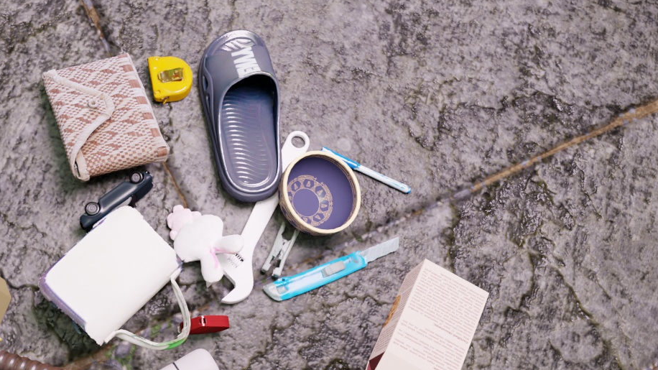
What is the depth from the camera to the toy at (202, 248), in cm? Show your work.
Opposite edges: (166, 222), (223, 271)
Real size parallel to the image plane: about 9.8 cm
Size in pixels = sqrt((223 - 166)^2 + (271 - 222)^2) = 75 px
Focal length: about 660 px
Distance from the camera = focal length * real size / size in pixels = 660 * 9.8 / 75 = 86.2 cm
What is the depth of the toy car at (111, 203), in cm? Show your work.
Opposite edges: (79, 224), (152, 176)
Real size parallel to the image plane: about 11.3 cm
Size in pixels = sqrt((152 - 79)^2 + (224 - 176)^2) = 87 px
Distance from the camera = focal length * real size / size in pixels = 660 * 11.3 / 87 = 85.7 cm
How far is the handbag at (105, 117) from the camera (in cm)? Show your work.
Opposite edges: (88, 62), (123, 169)
Real size parallel to the image plane: about 14.7 cm
Size in pixels = sqrt((123 - 88)^2 + (169 - 62)^2) = 113 px
Distance from the camera = focal length * real size / size in pixels = 660 * 14.7 / 113 = 85.9 cm
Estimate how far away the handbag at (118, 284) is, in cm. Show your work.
Opposite edges: (66, 314), (154, 229)
Real size parallel to the image plane: about 15.1 cm
Size in pixels = sqrt((154 - 66)^2 + (314 - 229)^2) = 122 px
Distance from the camera = focal length * real size / size in pixels = 660 * 15.1 / 122 = 81.7 cm
